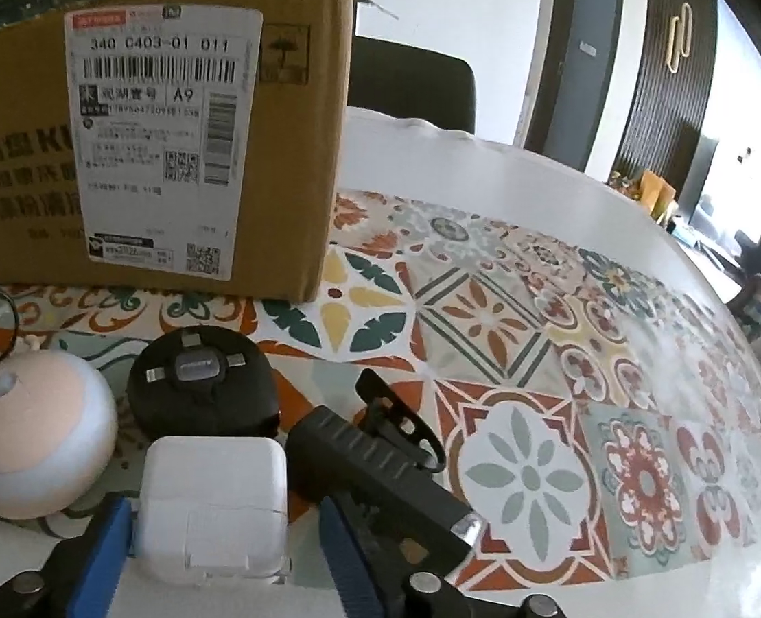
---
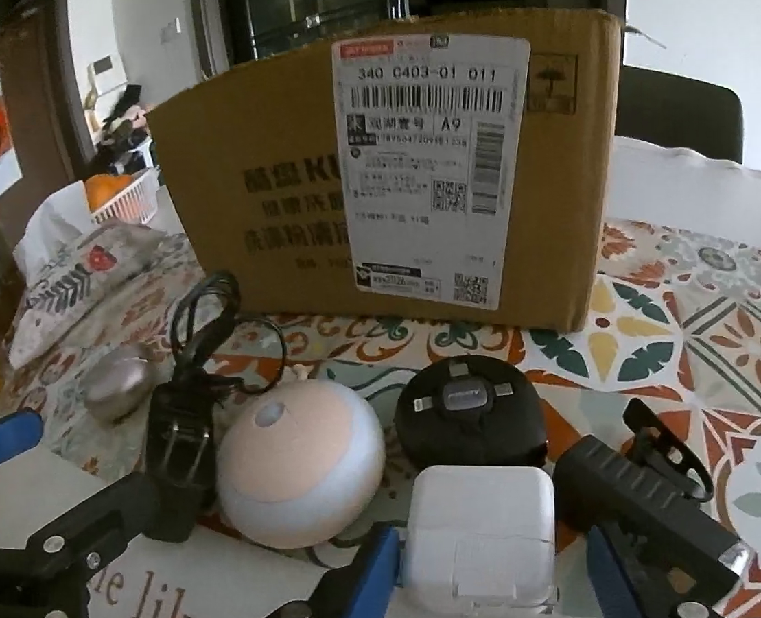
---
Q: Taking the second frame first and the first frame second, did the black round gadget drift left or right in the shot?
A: Left.
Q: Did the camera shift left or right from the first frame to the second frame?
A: Left.
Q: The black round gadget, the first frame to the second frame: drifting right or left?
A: Right.
